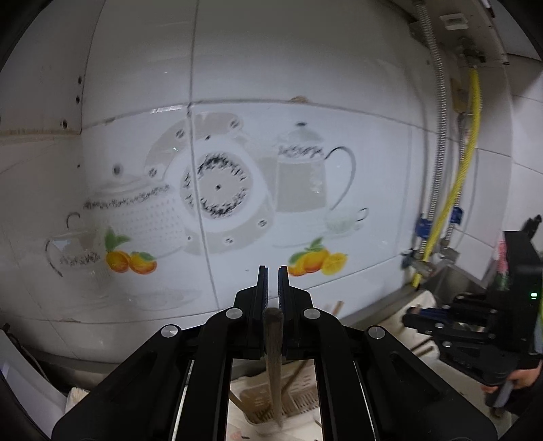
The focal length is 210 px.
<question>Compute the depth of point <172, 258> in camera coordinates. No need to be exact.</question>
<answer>That's 0.21 m.</answer>
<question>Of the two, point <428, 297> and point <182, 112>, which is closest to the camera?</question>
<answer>The closer one is point <182, 112>.</answer>
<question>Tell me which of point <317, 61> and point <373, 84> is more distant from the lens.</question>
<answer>I'd go with point <373, 84>.</answer>
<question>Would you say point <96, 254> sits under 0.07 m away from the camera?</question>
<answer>no</answer>
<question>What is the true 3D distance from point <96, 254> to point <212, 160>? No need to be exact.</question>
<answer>About 0.18 m.</answer>
